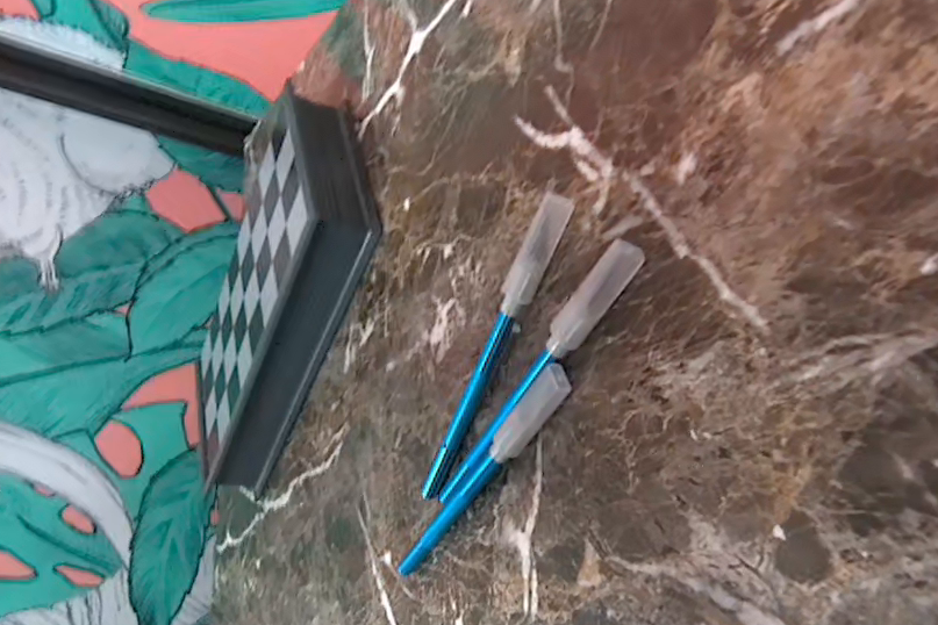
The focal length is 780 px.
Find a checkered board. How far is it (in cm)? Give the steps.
Pixel: (244, 302)
Endpoints: (250, 489), (332, 106)
Size in the image = sqrt((332 - 250)**2 + (489 - 106)**2) = 392 px
Physical size ~ 25.4 cm
Depth = focal length * physical size / size in the image = 780 * 25.4 / 392 = 50.5 cm
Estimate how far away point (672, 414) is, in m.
0.24
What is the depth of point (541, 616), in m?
0.28
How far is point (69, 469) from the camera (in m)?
0.66
